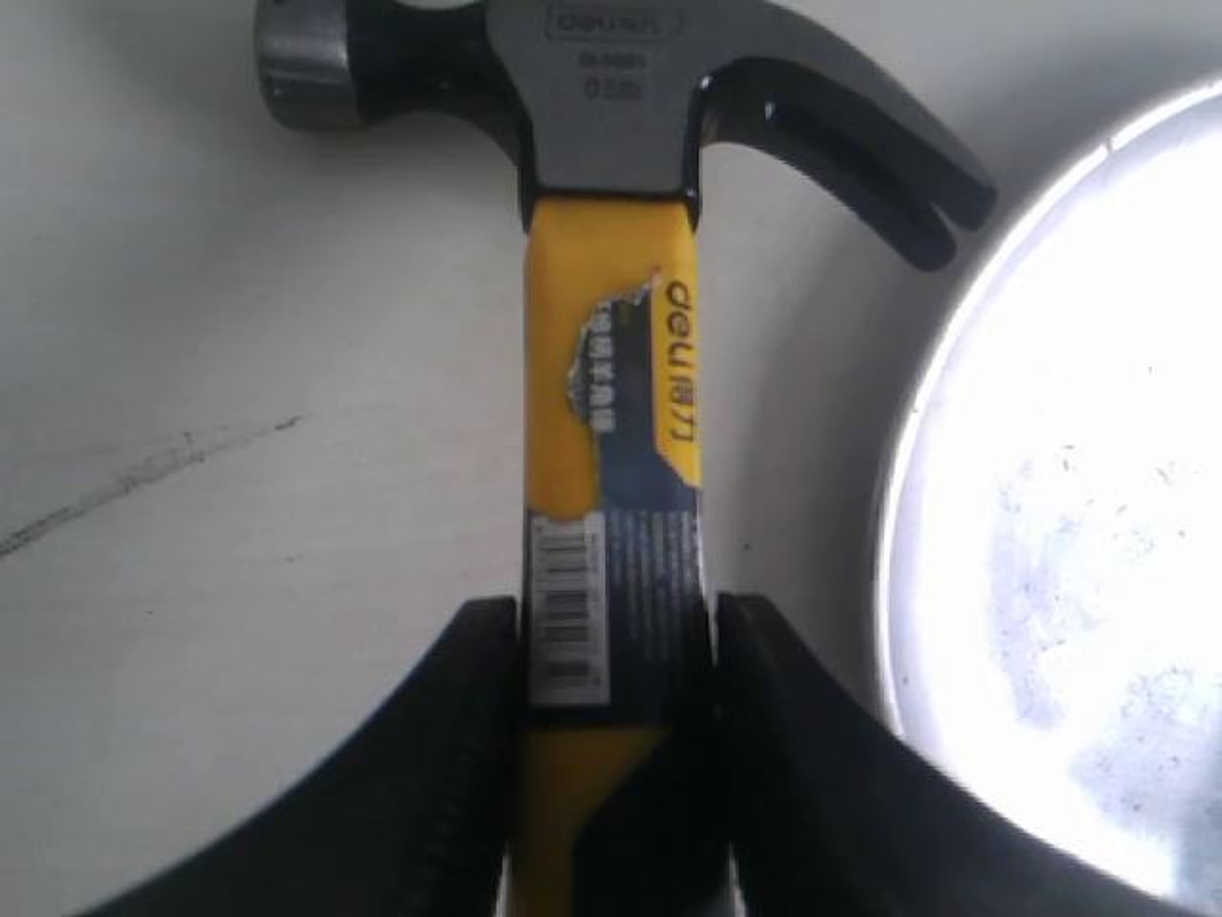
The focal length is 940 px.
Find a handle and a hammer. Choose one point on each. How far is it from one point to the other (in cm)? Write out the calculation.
Handle: at (617, 831), depth ≈ 9.1 cm
Hammer: at (604, 96), depth ≈ 10.8 cm
Difference across the image ≈ 7.7 cm
Depth difference = 10.8 - 9.1 = 1.7 cm
Total distance = √(difference across the image² + depth difference²) = √(7.7² + 1.7²) = 7.9 cm
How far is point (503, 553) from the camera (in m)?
0.17
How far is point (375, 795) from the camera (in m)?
0.07
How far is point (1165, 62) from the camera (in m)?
0.19
